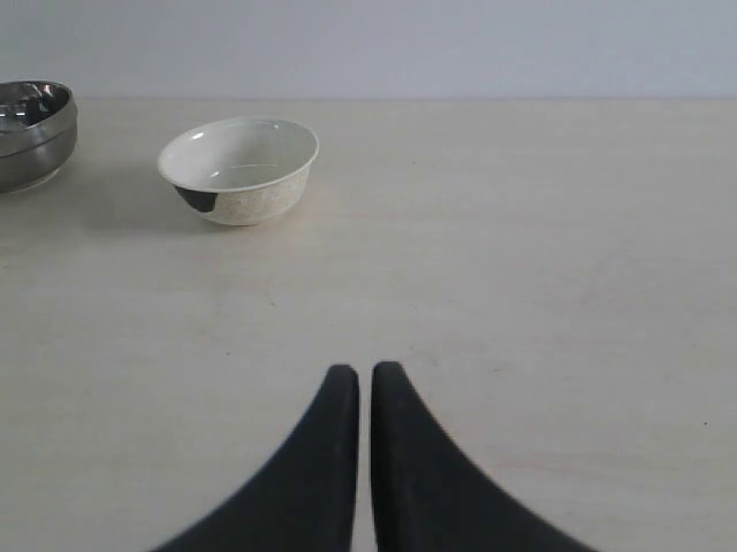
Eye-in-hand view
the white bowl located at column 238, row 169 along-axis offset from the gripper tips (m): 0.40
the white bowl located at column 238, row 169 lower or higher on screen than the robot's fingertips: higher
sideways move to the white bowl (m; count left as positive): +0.11
